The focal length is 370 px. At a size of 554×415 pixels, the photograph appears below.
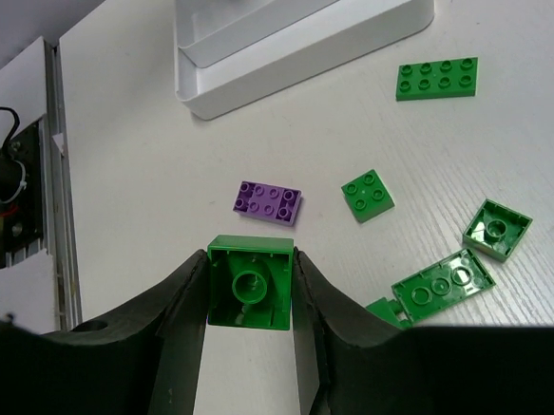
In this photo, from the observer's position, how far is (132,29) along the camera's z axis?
1.836 feet

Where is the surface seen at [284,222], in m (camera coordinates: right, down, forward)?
(0.007, 0.014, 0.339)

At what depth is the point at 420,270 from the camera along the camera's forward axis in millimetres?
293

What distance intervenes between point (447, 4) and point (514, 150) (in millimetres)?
160

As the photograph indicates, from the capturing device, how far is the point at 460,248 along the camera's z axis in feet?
0.94

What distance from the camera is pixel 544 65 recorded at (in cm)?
30.2

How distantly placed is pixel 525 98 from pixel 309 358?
1.018ft

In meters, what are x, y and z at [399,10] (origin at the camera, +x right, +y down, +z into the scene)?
(0.107, -0.171, 0.329)

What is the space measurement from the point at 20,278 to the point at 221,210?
32.0 centimetres

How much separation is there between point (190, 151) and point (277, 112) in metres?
0.11

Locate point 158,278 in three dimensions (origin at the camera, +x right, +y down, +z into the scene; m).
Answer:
(-0.128, 0.077, 0.397)

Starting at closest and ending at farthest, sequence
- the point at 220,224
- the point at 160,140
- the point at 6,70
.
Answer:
the point at 220,224, the point at 160,140, the point at 6,70

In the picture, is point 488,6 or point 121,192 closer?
point 488,6

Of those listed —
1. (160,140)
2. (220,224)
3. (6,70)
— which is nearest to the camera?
(220,224)

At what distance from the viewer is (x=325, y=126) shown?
1.208ft

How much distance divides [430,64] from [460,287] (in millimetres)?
192

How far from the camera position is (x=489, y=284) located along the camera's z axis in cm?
26.5

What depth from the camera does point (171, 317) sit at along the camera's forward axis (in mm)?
84

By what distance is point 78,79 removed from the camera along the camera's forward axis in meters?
0.58

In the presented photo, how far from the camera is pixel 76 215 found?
48.6cm

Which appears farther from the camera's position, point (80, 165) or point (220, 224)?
point (80, 165)

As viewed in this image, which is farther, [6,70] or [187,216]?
[6,70]

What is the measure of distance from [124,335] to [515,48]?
371 millimetres
